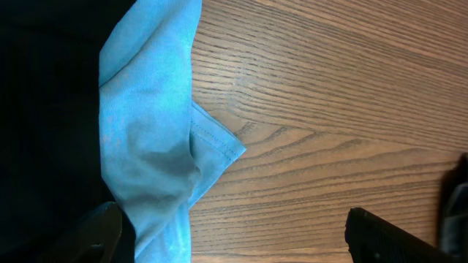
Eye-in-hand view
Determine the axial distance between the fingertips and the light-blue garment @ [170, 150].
7.1 centimetres

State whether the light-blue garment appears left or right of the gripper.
left

